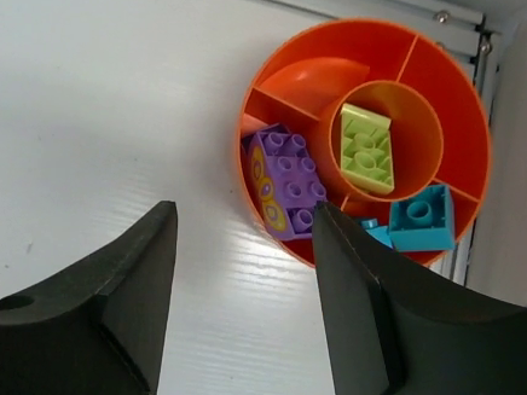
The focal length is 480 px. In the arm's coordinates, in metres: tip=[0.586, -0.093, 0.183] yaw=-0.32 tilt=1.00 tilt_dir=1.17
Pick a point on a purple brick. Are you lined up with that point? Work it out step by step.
Purple brick: at (288, 186)
Going straight down, the gripper lands at: (211, 213)
Offset right in the image ≈ 0.034 m
Offset up in the image ≈ 0.013 m
Image right, in the arm's axes = (cos(yaw), sin(yaw)) = (cos(-0.32), sin(-0.32)) = (0.949, -0.315)
Image up, in the arm's axes = (-sin(yaw), cos(yaw)) = (0.315, 0.949)
Move = offset right · image right + offset up · image up = 0.034 · (0.949, -0.315) + 0.013 · (0.315, 0.949) = (0.036, 0.002) m
Goal = tip + move = (0.586, -0.093) + (0.036, 0.002) = (0.622, -0.091) m
Distance to move = √(0.036² + 0.002²) = 0.036 m
Lined up (within 0.02 m)? 0.036 ≥ 0.02, so no
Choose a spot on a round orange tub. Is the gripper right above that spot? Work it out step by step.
Round orange tub: at (374, 65)
Going straight down, the gripper lands at: (211, 213)
Offset right in the image ≈ 0.110 m
Offset up in the image ≈ 0.102 m
Image right, in the arm's axes = (cos(yaw), sin(yaw)) = (cos(-0.32), sin(-0.32)) = (0.949, -0.315)
Image up, in the arm's axes = (-sin(yaw), cos(yaw)) = (0.315, 0.949)
Move = offset right · image right + offset up · image up = 0.110 · (0.949, -0.315) + 0.102 · (0.315, 0.949) = (0.137, 0.062) m
Goal = tip + move = (0.586, -0.093) + (0.137, 0.062) = (0.723, -0.031) m
Distance to move = √(0.137² + 0.062²) = 0.150 m
Lined up (within 0.02 m)? 0.150 ≥ 0.02, so no
